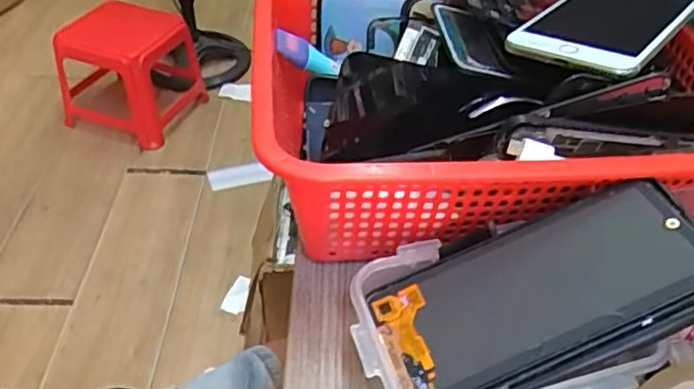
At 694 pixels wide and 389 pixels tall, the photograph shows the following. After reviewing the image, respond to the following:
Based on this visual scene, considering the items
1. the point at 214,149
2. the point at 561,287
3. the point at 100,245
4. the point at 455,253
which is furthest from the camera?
the point at 214,149

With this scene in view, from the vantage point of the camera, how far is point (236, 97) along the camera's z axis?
1.770 metres

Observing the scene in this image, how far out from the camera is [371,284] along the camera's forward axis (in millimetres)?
319

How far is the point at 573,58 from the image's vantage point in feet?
1.086

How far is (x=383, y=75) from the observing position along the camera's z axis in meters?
0.344

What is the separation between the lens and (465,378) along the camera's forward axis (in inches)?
10.35

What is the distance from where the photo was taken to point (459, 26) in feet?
1.261

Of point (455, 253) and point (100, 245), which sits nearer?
point (455, 253)

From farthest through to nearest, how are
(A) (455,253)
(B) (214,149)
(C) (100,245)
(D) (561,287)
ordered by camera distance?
(B) (214,149)
(C) (100,245)
(A) (455,253)
(D) (561,287)

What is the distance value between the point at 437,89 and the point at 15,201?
1352mm

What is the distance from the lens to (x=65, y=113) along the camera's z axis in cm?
166.1

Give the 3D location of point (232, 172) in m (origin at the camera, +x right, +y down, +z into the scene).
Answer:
(-0.268, -0.051, 1.491)

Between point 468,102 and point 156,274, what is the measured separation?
3.454 feet

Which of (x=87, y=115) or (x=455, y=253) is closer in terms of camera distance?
(x=455, y=253)

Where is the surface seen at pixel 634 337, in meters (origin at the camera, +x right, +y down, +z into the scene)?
(0.123, 0.062, 0.259)

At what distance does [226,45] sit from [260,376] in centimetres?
147.6

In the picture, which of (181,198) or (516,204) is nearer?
(516,204)

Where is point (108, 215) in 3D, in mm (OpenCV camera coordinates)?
(-540, 48, 1456)

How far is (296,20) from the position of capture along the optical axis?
0.453m

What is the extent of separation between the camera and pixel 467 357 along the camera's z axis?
269 millimetres

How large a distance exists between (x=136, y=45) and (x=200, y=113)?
0.271 meters

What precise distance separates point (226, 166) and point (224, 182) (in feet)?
0.136

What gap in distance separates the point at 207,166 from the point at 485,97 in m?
1.260
